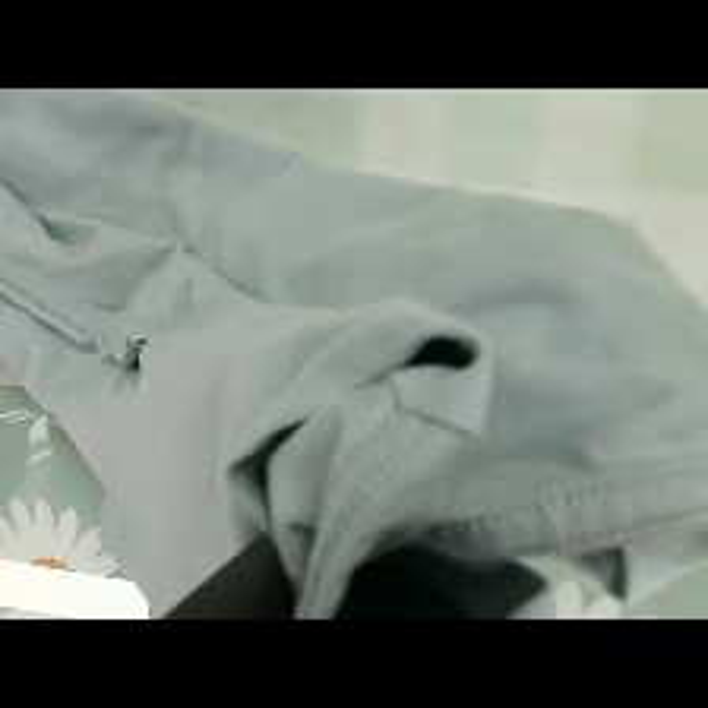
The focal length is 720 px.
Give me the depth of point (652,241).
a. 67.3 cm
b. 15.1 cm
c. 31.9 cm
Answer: c. 31.9 cm
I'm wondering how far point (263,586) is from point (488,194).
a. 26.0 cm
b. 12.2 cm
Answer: a. 26.0 cm
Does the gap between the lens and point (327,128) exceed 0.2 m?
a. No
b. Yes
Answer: b. Yes
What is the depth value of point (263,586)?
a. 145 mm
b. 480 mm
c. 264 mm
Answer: a. 145 mm
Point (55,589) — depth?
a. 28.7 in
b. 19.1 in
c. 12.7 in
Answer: b. 19.1 in
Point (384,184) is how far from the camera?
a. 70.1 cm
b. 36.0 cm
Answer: b. 36.0 cm
